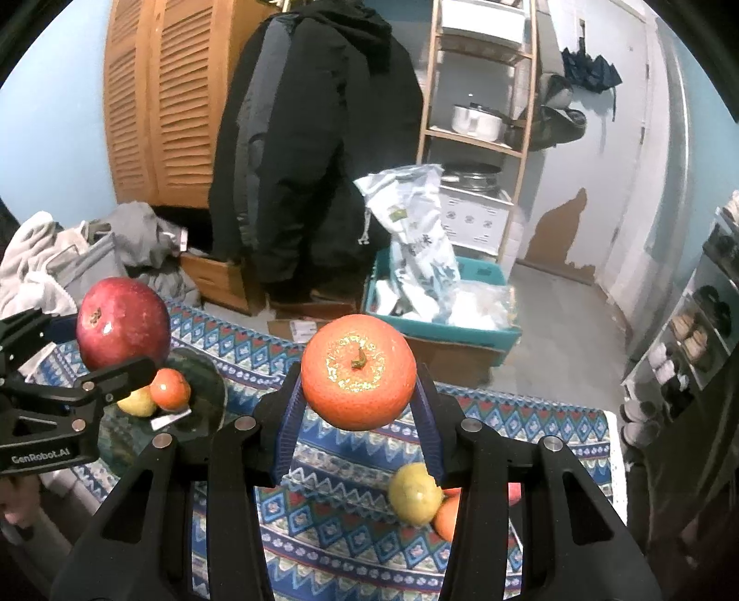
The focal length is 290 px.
Operator: The spot at pixel [365, 82] closer than the yellowish fruit @ [136, 402]?
Robot: No.
Operator: What is the depth value of the white label @ [170, 420]? (in centimeters) Just the number.
Robot: 34
Operator: How far away from the viewer does the spot at pixel [549, 175] sit? (in centimeters) Just the number.
Robot: 119
Operator: What distance separates the yellowish fruit @ [136, 402] from the white label @ [170, 420]? (in centimeters) Just the number.
Robot: 6
Operator: please estimate depth for the spot at pixel [302, 230]
(in centimeters) Just the number.
Robot: 68
Operator: Now determine: the spot at pixel [530, 255] or the spot at pixel [287, 429], which is farther from the camera?
Robot: spot at pixel [530, 255]
Operator: Check which of the spot at pixel [168, 293] and the spot at pixel [175, 328] is farther from the camera.
Robot: spot at pixel [168, 293]
Operator: The spot at pixel [175, 328] from the spot at pixel [365, 82], distance? (in centimeters) Just the number.
Robot: 68
